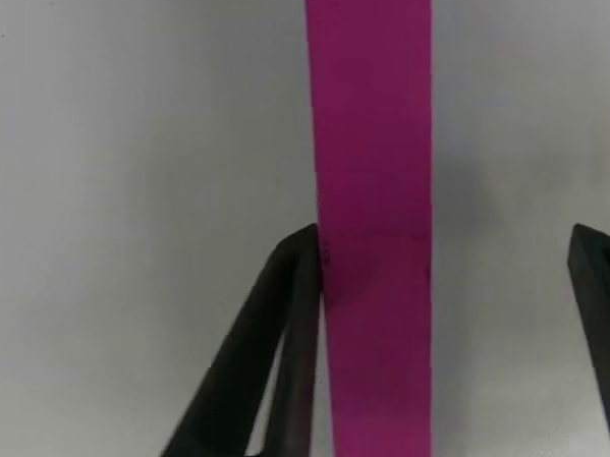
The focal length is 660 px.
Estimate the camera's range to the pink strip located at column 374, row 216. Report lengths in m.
~0.111 meters
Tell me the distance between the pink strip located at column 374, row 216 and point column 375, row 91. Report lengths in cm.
~2.1 centimeters
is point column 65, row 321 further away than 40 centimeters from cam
No
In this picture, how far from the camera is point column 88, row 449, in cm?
~16.1 centimeters
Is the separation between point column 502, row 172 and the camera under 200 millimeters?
Yes
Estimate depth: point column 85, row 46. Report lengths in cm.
~14.8 centimeters
